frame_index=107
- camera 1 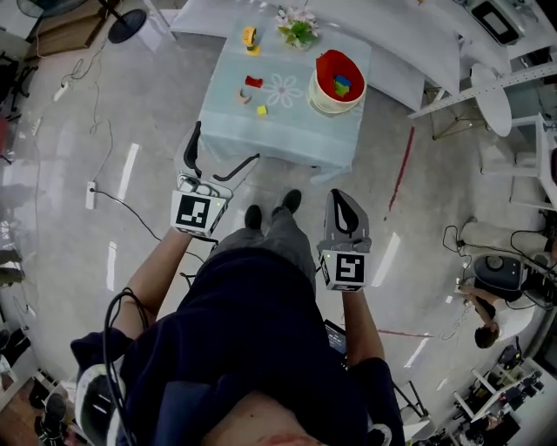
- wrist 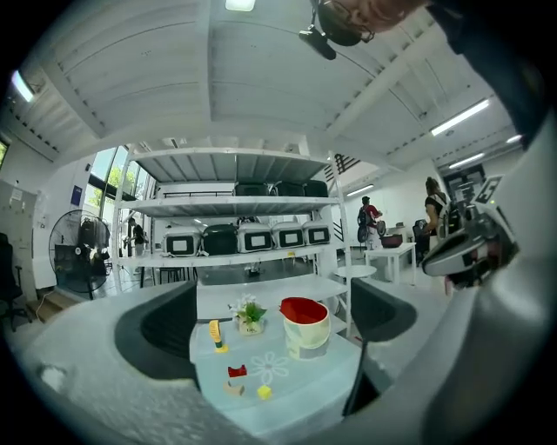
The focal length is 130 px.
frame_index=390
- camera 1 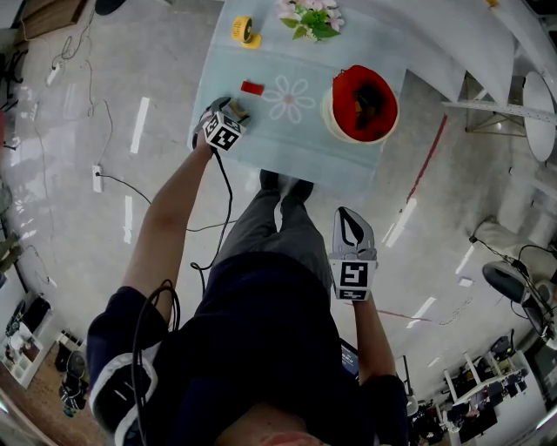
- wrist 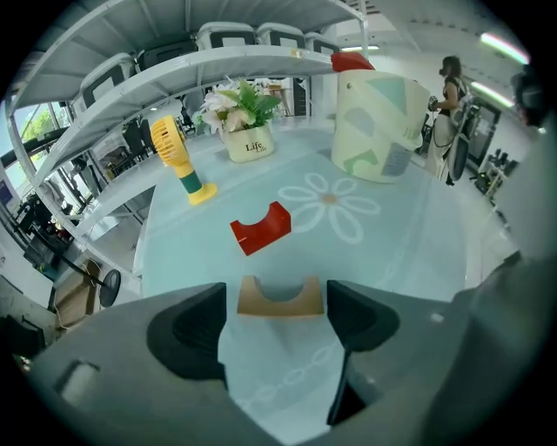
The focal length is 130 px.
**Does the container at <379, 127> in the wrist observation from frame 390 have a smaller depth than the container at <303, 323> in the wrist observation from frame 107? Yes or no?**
Yes

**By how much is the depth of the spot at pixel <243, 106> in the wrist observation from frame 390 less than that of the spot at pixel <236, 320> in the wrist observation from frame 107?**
0.32 meters

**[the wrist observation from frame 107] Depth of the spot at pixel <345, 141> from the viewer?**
2.25 meters

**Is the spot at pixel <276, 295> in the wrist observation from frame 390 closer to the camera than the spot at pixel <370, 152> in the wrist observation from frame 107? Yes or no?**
Yes

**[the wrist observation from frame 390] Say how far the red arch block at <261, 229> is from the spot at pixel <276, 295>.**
0.07 meters

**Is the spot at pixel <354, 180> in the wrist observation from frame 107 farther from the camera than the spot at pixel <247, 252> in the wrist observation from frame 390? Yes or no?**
Yes

